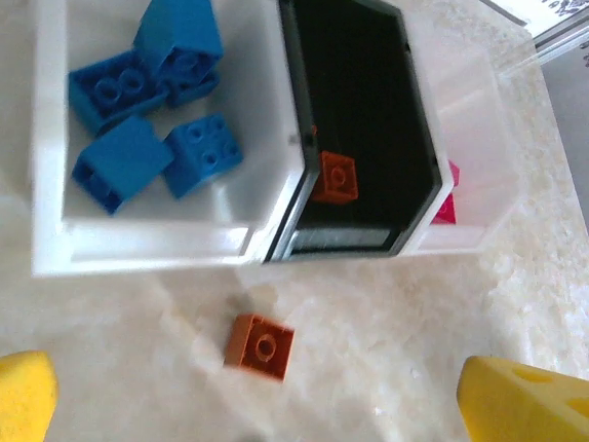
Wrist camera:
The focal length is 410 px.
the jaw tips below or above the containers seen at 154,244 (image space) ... below
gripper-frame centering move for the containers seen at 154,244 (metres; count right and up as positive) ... -0.050, -0.022
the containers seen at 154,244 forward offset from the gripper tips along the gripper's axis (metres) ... 0.104
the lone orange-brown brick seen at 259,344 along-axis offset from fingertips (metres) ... 0.115
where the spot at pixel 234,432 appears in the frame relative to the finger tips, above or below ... below
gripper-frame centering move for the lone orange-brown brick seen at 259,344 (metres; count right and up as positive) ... 0.001, -0.095
